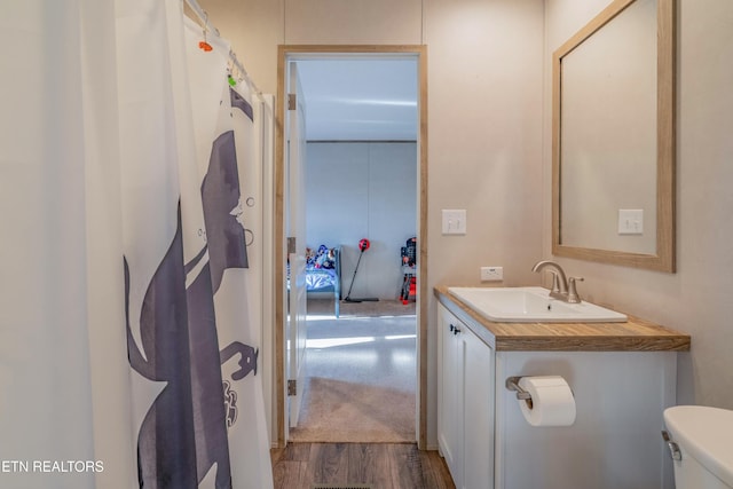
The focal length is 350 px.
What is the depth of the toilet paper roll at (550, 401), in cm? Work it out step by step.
Endpoints: (518, 401), (575, 401)
Physical size ≈ 15.1 cm
Apparent size = 575 - 518 = 57 px
Distance = focal length · physical size / apparent size = 350 · 15.1 / 57 = 92.7 cm
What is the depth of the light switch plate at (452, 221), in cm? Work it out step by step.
Endpoints: (454, 209), (454, 234)
Physical size ≈ 13.8 cm
Apparent size = 234 - 209 = 25 px
Distance = focal length · physical size / apparent size = 350 · 13.8 / 25 = 193.2 cm
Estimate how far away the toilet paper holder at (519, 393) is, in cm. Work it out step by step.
Endpoints: (506, 379), (532, 404)
Physical size ≈ 10.7 cm
Apparent size = √((532 - 506)² + (404 - 379)²) = 36 px
Distance = focal length · physical size / apparent size = 350 · 10.7 / 36 = 104.0 cm
